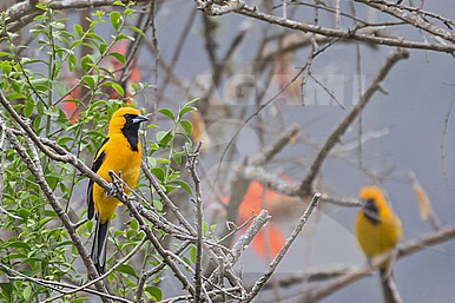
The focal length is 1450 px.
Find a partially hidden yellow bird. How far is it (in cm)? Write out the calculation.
Position in the image: (119, 164)
Edge pixels: (97, 270), (130, 107)
Span in the image = √((130 − 97)² + (270 − 107)²) = 166 px
Physical span ≈ 18.3 cm
Distance = focal length × physical span ÷ span in the image = 1450 × 18.3 ÷ 166 = 159.8 cm
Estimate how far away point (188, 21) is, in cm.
237.0
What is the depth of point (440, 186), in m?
2.324
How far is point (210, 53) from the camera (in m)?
2.361
